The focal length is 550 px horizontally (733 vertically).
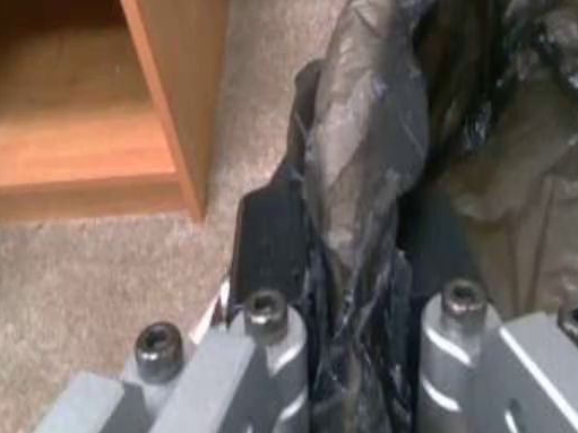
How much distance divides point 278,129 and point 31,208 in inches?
11.22

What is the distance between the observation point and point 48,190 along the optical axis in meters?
0.592

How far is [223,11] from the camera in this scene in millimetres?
717

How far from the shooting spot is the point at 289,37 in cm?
73.7

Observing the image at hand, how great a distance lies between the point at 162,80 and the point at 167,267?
0.605 ft

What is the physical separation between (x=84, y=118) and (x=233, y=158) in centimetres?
17.1

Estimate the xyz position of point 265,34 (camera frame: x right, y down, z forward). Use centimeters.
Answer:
(-3.3, -18.4, 74.5)

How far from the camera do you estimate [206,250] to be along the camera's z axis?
23.48 inches

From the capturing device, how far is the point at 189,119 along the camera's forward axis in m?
0.554

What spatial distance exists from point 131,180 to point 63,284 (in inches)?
4.41

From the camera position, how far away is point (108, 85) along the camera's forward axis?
0.643 metres

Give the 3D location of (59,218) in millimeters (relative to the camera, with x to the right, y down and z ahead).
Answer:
(-259, 2, 629)

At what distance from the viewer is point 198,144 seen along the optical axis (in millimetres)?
595

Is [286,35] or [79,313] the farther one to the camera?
[286,35]

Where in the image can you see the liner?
(469, 121)

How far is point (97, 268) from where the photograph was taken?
601 mm
